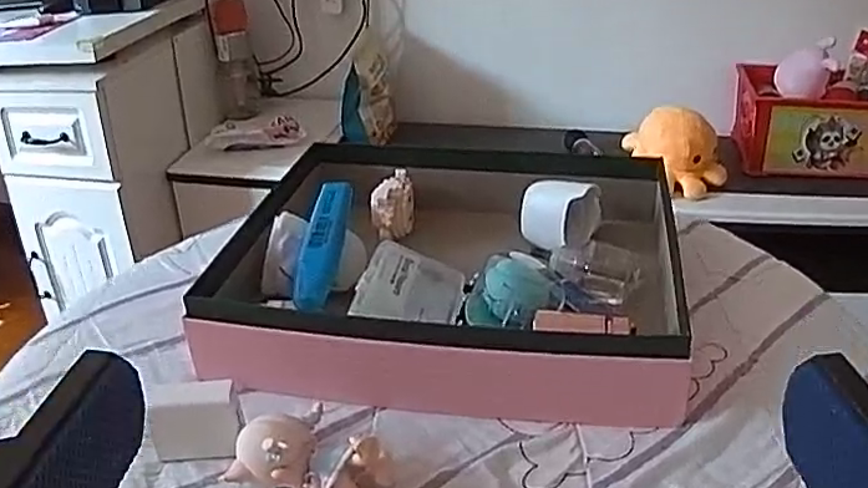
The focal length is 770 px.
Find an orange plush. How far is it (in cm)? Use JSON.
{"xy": [675, 136], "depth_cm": 133.7}
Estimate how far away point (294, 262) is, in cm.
48.6
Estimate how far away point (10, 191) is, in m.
1.328
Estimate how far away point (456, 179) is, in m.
0.614
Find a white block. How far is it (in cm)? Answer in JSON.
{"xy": [192, 417], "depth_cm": 36.2}
